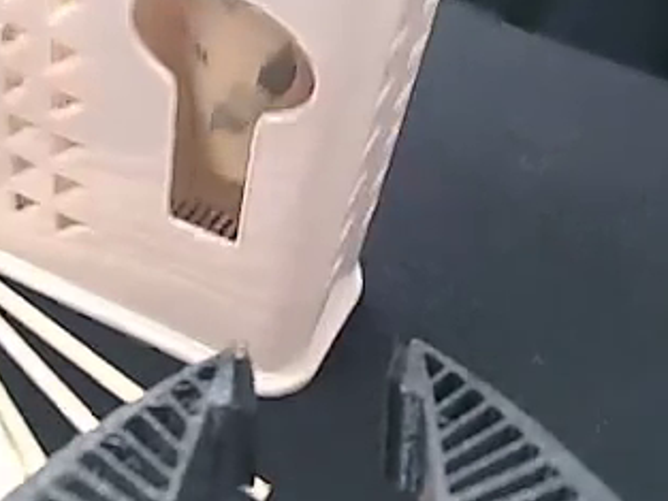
1. Where along the depth axis is the point at (x=472, y=331), counting from the camera? [millimeters] Number only.
341
2. Based on this photo, what's the distance between the point at (x=233, y=33) and the point at (x=218, y=340)? [millimeters] Number only.
110
3. Give me the range from the camera to the point at (x=398, y=314). [millimeters] Number only.
340
4. What is the Euclidean distance between the point at (x=487, y=203) and the point at (x=75, y=186)? [millimeters] Number only.
175
5. How far away does the point at (x=218, y=340) sit from the point where this was shot? [millimeters] Number only.
307
6. distance the point at (x=472, y=331) and the point at (x=398, y=314)
[millimeters] Number only.
27
7. Is the point at (x=585, y=237) nearer the camera than the point at (x=233, y=33) is? (yes/no)
No
8. Find the distance between the point at (x=75, y=186) and the camera. [millimeters] Number only.
286
